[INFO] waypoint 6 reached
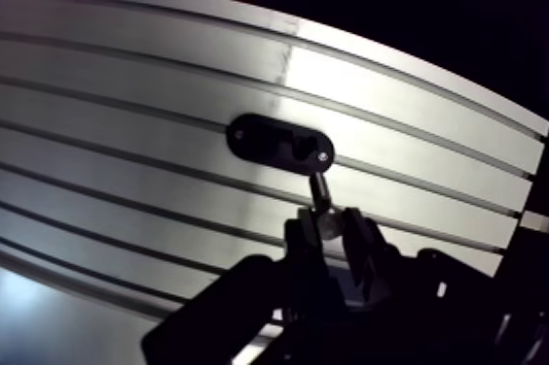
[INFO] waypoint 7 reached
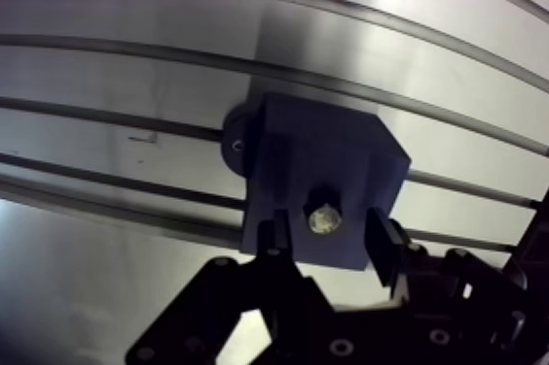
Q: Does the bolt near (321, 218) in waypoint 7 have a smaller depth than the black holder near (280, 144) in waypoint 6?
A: yes
